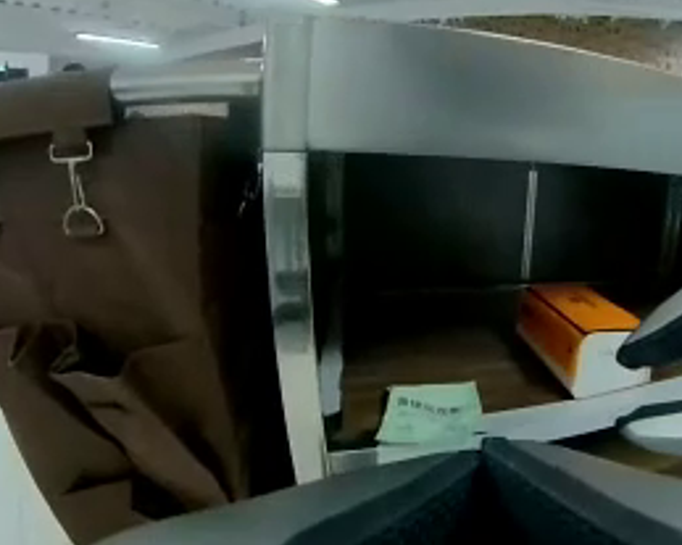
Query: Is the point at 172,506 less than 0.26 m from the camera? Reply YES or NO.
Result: NO
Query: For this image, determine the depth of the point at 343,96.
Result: 0.221 m
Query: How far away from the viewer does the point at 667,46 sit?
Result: 2.373 m
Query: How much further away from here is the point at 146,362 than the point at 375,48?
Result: 0.061 m
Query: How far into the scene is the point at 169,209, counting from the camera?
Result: 0.256 m
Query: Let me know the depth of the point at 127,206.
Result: 0.260 m
